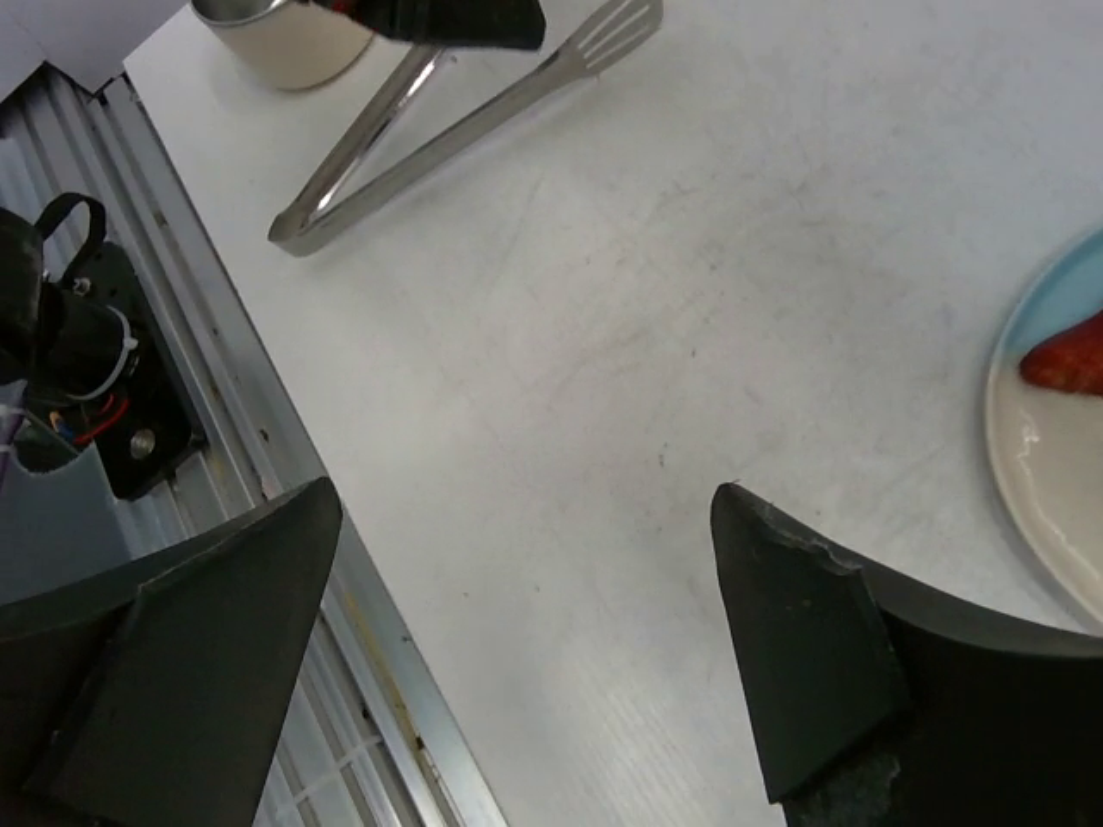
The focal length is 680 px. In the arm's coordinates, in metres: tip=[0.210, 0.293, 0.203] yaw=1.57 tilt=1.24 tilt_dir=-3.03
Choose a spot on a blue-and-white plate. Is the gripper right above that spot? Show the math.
Blue-and-white plate: at (1031, 453)
Going straight down, the gripper lands at: (659, 585)
Offset right in the image: about 0.160 m
Offset up in the image: about 0.048 m
Image right, in the arm's axes = (cos(yaw), sin(yaw)) = (cos(1.57), sin(1.57)) = (0.001, 1.000)
Image up, in the arm's axes = (-sin(yaw), cos(yaw)) = (-1.000, 0.001)
Move = offset right * image right + offset up * image up = 0.160 * (0.001, 1.000) + 0.048 * (-1.000, 0.001) = (-0.048, 0.160) m
Target = tip + move = (0.210, 0.293) + (-0.048, 0.160) = (0.162, 0.453) m
Length of the move = sqrt((-0.048)^2 + 0.160^2) = 0.167 m
Lined up (within 0.02 m)? 0.167 >= 0.02, so no
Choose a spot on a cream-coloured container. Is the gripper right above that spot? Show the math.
Cream-coloured container: at (285, 42)
Going straight down, the gripper lands at: (659, 585)
Offset right in the image: about -0.218 m
Offset up in the image: about 0.346 m
Image right, in the arm's axes = (cos(yaw), sin(yaw)) = (cos(1.57), sin(1.57)) = (0.001, 1.000)
Image up, in the arm's axes = (-sin(yaw), cos(yaw)) = (-1.000, 0.001)
Move = offset right * image right + offset up * image up = -0.218 * (0.001, 1.000) + 0.346 * (-1.000, 0.001) = (-0.346, -0.218) m
Target = tip + move = (0.210, 0.293) + (-0.346, -0.218) = (-0.136, 0.075) m
Length of the move = sqrt((-0.346)^2 + (-0.218)^2) = 0.409 m
Lined up (within 0.02 m)? 0.409 >= 0.02, so no
